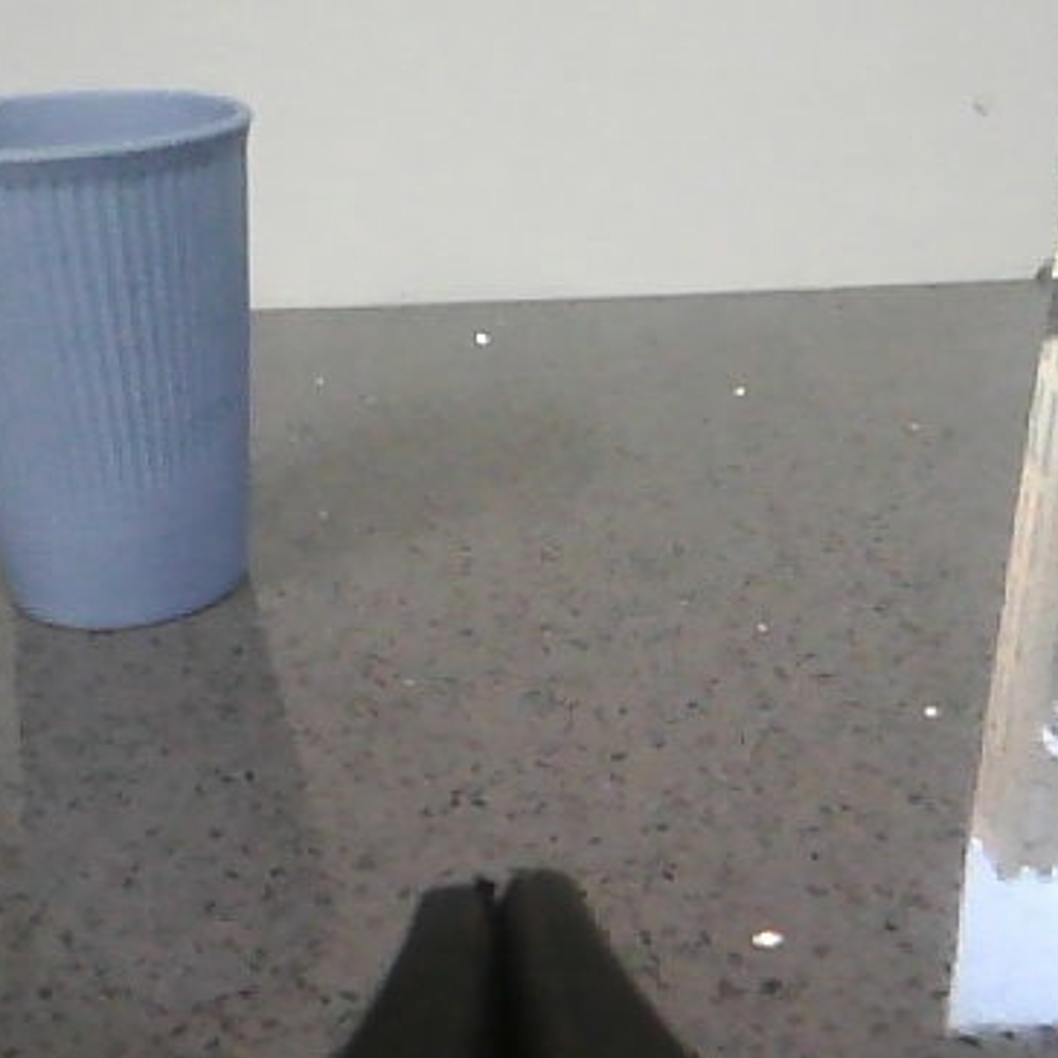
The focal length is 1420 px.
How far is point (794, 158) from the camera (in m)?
0.54
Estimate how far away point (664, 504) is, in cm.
38.4
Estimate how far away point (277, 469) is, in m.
0.41
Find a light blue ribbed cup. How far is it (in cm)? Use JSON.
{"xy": [65, 233], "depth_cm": 27.2}
